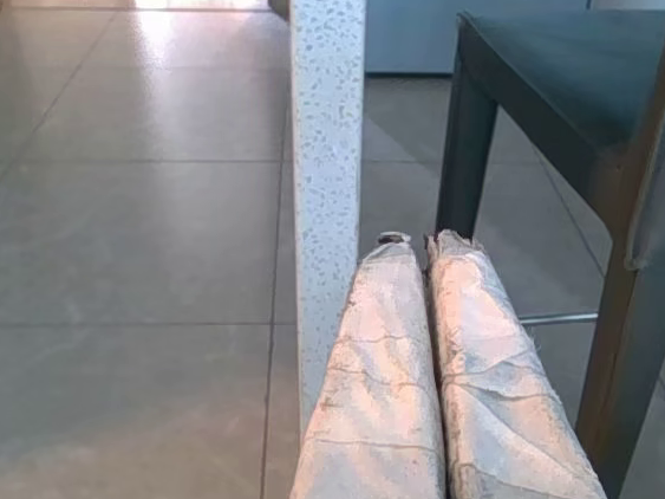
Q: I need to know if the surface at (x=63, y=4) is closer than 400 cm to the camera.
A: yes
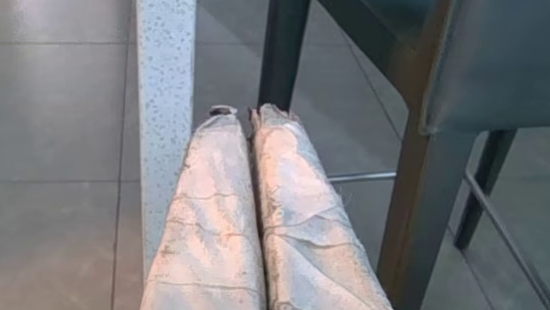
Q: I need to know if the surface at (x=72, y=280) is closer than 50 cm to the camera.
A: no
